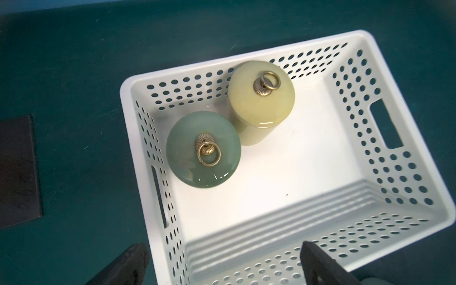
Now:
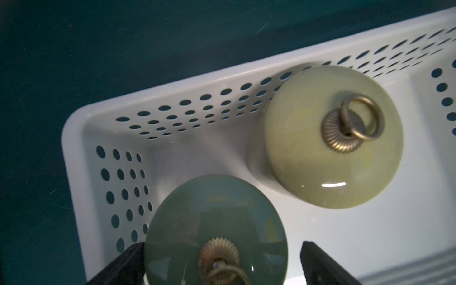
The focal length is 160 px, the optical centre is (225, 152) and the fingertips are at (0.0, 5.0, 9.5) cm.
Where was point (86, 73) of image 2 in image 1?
[112, 70]
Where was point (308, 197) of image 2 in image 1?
[249, 119]
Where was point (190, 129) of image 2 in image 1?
[186, 104]
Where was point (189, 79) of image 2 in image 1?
[188, 65]
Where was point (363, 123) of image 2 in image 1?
[272, 83]
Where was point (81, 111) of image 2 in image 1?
[130, 78]
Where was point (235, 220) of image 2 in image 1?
[213, 127]
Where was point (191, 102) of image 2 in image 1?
[189, 79]
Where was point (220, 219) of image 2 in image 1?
[205, 126]
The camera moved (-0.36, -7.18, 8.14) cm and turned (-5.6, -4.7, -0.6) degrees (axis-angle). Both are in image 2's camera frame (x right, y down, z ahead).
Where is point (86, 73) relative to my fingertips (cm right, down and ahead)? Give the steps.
Match in image 1: (112, 70)
Lens distortion: small
With the camera's turn undone = (112, 70) rotated by (5.6, 4.7, 0.6) degrees = (126, 53)
Parallax in x = 126 − 86 = 40 px
Pixels from centre = 126 − 225 = -99 px
Depth = (focal length × move right − pixels from centre × move ahead) ÷ parallax = (160 × (-0.36) − (-99) × 8.14) ÷ 40 = (-57.6 − (-805.86)) ÷ 40 = 748.26 ÷ 40 = 18.7 cm
Right of the camera ≈ -16.3 cm
Down from the camera ≈ -8.7 cm
From the fingertips = (right, down, depth) − fingertips = (-16.3, -8.7, 18.7) − (0.0, 5.0, 9.5) = (-16.3, -13.7, 9.2) cm
Between the fingers? no
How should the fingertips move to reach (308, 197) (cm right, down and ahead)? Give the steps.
Match in image 1: (249, 119)
Lens distortion: small
With the camera's turn undone = (249, 119) rotated by (5.6, 4.7, 0.6) degrees = (264, 102)
Parallax in y = 102 − 197 = -95 px
Pixels from centre = 102 − 152 = -50 px
Depth = (focal length × move down − pixels from centre × move ahead) ÷ parallax = (160 × (-7.18) − (-50) × 8.14) ÷ (-95) = (-1148.8 − (-407)) ÷ (-95) = -741.8 ÷ (-95) = 7.8 cm
Right of the camera = (x − centre x) × depth ÷ focal length = (308 − 225) × 7.8 ÷ 160 = 4.0 cm
Down from the camera = (y − centre y) × depth ÷ focal length = (197 − 152) × 7.8 ÷ 160 = 2.2 cm
From the fingertips = (right, down, depth) − fingertips = (4.0, 2.2, 7.8) − (0.0, 5.0, 9.5) = (4.0, -2.8, -1.7) cm
Between the fingers? no
